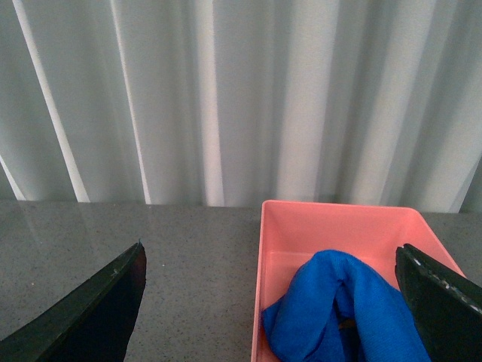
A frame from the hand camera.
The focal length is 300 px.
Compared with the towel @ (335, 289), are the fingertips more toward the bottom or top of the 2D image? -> top
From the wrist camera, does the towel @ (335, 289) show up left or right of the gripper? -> right
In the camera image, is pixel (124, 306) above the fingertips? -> no
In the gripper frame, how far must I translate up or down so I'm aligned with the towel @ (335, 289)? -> down 235 millimetres
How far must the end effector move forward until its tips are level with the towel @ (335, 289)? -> 186 millimetres
